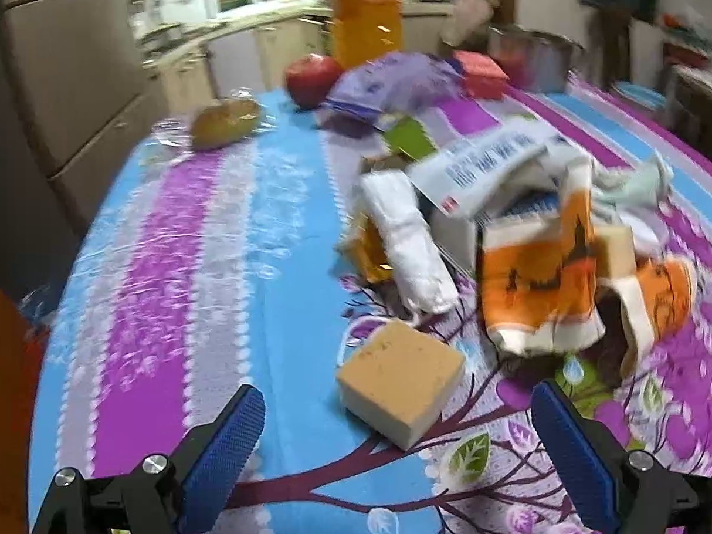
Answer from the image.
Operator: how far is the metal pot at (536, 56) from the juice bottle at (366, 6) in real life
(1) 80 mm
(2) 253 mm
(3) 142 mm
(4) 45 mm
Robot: (2) 253 mm
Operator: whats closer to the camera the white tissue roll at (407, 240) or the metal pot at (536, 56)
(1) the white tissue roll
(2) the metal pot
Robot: (1) the white tissue roll
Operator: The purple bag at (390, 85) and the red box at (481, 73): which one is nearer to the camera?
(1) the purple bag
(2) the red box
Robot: (1) the purple bag
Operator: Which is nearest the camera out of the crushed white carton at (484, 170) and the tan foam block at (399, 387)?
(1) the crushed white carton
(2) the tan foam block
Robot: (2) the tan foam block
